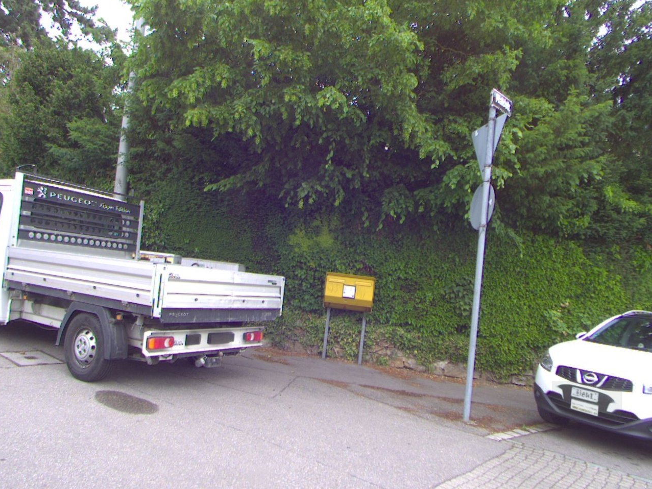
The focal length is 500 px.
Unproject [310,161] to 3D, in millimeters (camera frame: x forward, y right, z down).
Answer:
(8378, -259, -1307)

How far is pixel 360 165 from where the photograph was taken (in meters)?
8.03

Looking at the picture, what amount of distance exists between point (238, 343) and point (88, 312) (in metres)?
1.79

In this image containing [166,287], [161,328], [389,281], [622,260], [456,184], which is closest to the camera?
[166,287]

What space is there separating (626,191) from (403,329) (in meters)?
4.84

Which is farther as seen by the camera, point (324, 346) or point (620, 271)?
point (620, 271)

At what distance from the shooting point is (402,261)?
8.97 m

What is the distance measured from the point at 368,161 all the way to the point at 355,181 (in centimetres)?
72

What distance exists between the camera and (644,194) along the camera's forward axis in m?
9.65

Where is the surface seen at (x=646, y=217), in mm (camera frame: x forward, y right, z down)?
(9529, 5806, -459)

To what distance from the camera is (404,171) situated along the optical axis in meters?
8.24

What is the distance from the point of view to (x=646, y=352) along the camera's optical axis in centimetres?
619

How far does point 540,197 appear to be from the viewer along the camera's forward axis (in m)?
9.08

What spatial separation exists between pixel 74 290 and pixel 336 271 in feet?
15.4

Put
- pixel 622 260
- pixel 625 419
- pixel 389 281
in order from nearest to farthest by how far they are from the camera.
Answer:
pixel 625 419 → pixel 389 281 → pixel 622 260

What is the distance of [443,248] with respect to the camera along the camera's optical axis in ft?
29.7

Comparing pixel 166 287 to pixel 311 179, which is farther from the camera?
pixel 311 179

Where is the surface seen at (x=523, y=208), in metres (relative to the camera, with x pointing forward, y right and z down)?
(8.65, 3.29, -0.58)

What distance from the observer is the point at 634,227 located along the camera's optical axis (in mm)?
9344

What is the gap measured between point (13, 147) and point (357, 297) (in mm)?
8506

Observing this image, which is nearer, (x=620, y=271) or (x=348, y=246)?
(x=348, y=246)

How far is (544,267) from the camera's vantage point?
9.10 metres

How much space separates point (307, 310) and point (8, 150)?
822cm
